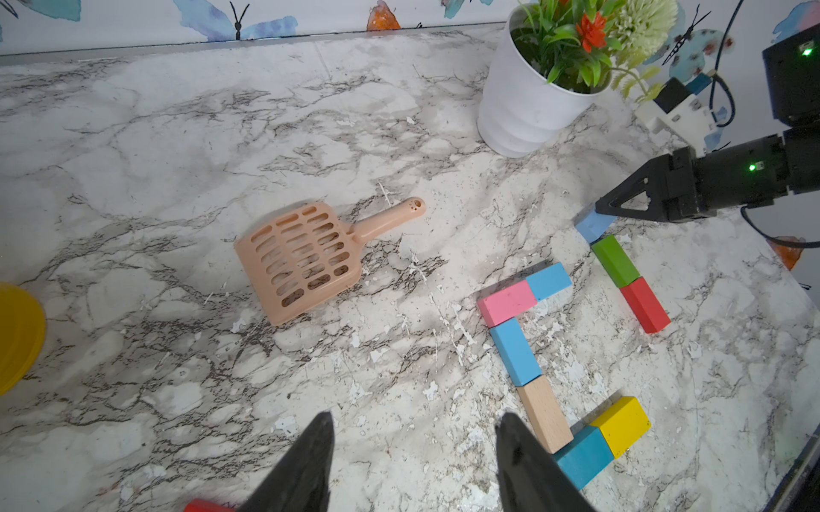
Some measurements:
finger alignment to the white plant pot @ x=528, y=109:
right: 5.0 inches, up: 3.3 inches
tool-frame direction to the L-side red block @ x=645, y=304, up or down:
down
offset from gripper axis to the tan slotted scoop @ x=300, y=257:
left: 4.1 inches, down: 1.1 inches
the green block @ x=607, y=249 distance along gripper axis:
10.7 inches
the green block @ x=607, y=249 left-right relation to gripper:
right
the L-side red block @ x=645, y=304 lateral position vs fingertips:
right: 11.2 inches
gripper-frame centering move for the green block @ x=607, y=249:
right: 9.8 inches, down: 2.6 inches
